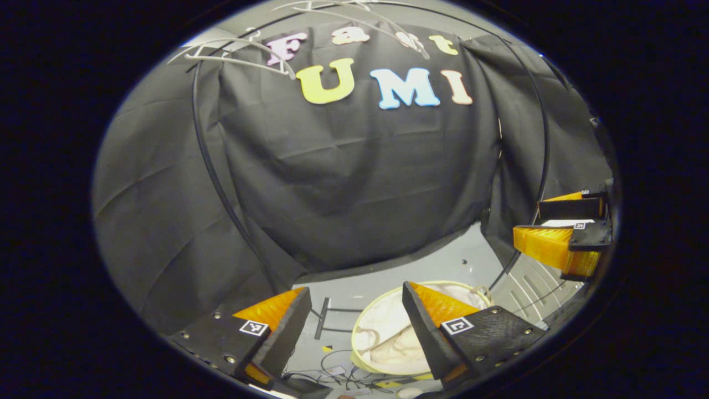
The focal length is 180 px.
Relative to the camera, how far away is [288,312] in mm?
87

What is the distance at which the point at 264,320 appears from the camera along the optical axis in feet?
0.239

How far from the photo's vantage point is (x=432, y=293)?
0.335 ft

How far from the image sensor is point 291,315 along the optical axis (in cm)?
8.5

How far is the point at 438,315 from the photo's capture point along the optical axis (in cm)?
7.4

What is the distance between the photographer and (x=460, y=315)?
6.8cm
